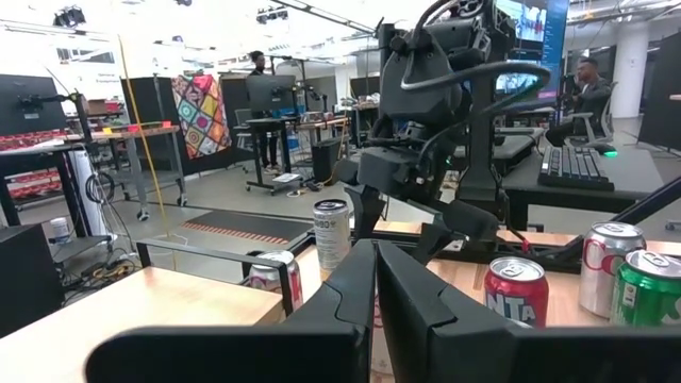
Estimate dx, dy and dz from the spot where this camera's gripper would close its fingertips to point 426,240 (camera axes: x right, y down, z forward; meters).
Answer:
(0.073, 0.028, 0.238)

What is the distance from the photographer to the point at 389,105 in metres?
0.303

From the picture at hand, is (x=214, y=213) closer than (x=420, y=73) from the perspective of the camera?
No

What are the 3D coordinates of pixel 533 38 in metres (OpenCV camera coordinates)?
(0.611, -0.501, 1.096)

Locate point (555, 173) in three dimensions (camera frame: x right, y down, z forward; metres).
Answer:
(0.530, -0.052, 0.854)

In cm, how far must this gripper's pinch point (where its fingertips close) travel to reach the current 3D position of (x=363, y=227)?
30.0

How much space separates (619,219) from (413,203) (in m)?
0.390

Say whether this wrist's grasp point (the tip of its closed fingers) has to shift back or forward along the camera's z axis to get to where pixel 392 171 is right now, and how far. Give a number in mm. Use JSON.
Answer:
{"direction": "forward", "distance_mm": 203}

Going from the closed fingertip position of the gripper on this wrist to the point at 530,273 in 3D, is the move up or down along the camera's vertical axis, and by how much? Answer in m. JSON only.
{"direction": "down", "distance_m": 0.066}

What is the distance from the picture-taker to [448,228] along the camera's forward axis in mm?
330

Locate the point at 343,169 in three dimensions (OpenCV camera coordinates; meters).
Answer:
(0.000, -0.029, 0.408)

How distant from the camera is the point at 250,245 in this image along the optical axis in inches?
115.31

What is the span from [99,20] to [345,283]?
622.1 cm

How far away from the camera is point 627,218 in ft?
1.732

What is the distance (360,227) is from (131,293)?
0.249 metres

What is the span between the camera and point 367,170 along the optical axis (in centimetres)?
33.1

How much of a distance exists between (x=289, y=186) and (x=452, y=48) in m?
4.255

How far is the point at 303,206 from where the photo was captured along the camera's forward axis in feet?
12.350

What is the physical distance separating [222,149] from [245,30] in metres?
1.901

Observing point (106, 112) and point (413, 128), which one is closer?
point (413, 128)

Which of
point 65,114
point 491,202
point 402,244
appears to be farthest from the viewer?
point 65,114

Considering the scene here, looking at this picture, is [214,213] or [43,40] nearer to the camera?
[214,213]

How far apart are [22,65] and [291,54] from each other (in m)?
3.481

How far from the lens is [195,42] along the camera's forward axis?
17.250 ft

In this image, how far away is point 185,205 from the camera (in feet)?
13.443

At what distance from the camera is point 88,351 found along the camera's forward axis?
26.0cm

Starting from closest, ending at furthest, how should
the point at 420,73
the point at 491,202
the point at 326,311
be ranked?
the point at 326,311
the point at 420,73
the point at 491,202
